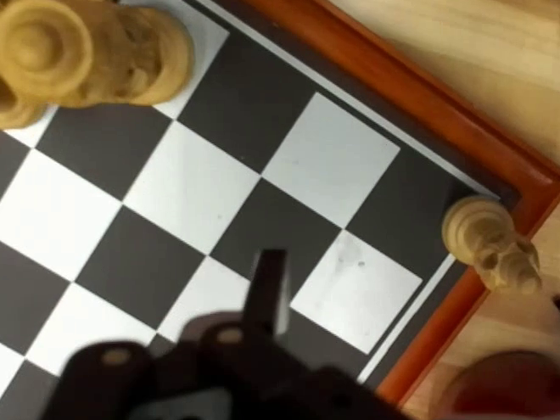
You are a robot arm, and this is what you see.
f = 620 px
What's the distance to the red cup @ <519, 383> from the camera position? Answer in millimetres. Estimated at 256 mm.
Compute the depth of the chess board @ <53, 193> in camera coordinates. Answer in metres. It's about 0.257 m away.
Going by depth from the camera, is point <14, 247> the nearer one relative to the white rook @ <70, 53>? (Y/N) N
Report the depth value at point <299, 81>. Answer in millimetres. 240 mm.
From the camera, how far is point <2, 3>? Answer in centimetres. It's about 16.7 cm away.
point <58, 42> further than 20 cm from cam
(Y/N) N
